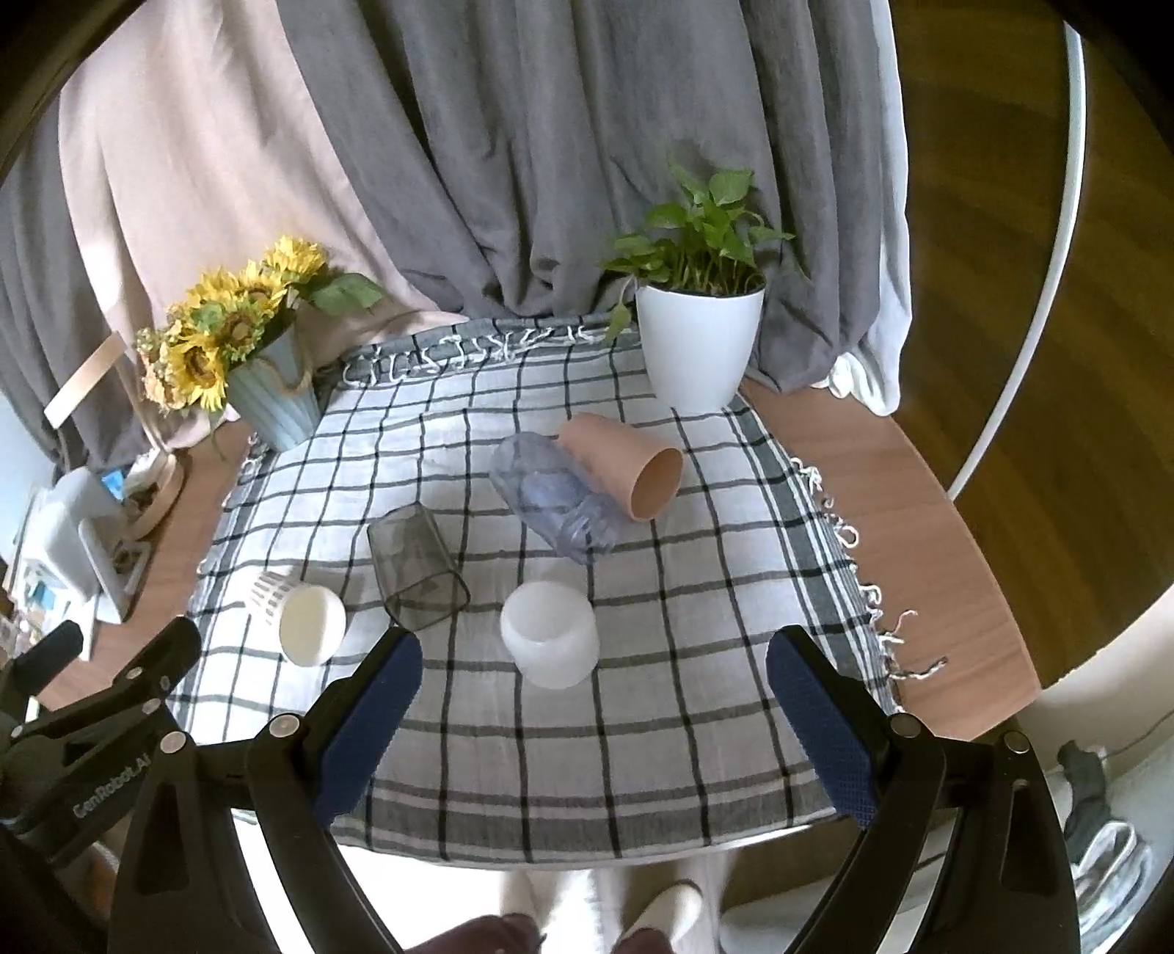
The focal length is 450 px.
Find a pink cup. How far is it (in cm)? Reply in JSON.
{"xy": [624, 464], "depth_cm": 36.8}
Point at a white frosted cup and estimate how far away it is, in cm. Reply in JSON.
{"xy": [549, 644], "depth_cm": 27.1}
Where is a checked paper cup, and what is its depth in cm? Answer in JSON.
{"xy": [301, 613], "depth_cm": 30.0}
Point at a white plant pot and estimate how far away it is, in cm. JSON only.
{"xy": [698, 348], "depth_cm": 43.3}
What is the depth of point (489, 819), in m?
0.25
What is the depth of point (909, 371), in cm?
44.1
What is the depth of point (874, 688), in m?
0.28
